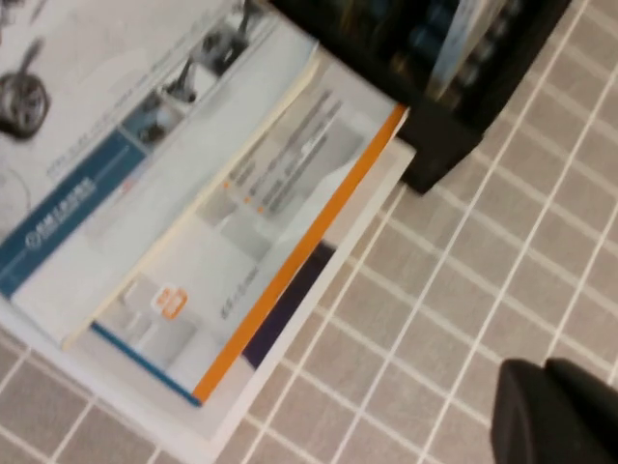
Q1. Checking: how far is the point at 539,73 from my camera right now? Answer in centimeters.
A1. 46.1

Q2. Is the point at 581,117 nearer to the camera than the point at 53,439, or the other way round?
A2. point at 53,439

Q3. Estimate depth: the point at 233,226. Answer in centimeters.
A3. 30.9

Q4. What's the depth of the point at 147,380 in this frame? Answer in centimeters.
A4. 31.5

